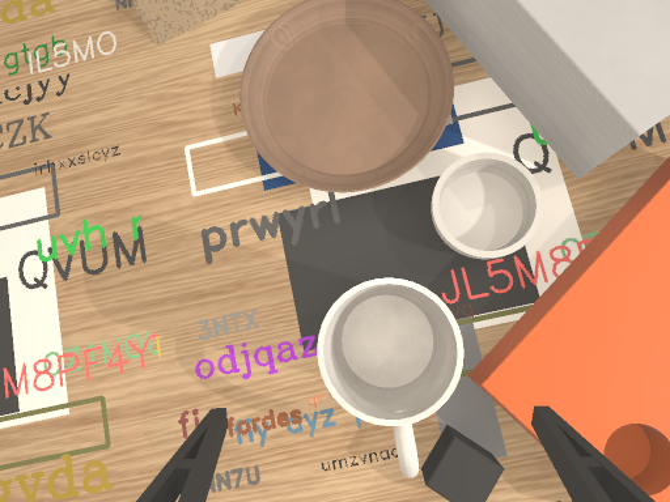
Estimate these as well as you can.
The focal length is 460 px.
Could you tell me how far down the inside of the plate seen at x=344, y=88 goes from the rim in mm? ~13 mm
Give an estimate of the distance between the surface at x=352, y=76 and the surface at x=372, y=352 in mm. ~210 mm
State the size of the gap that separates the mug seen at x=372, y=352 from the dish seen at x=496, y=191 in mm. ~42 mm
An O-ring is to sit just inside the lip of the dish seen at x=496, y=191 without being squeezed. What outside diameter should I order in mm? ~64 mm
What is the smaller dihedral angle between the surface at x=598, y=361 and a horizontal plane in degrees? ~0 degrees
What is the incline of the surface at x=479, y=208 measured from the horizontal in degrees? ~0 degrees
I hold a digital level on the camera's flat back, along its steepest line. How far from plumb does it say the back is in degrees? ~80 degrees
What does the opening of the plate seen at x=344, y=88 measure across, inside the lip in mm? ~157 mm
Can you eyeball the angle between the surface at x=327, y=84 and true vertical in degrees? ~90 degrees
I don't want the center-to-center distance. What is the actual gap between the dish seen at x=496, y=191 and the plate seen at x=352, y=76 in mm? ~18 mm
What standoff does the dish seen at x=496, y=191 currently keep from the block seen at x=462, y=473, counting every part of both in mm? ~114 mm
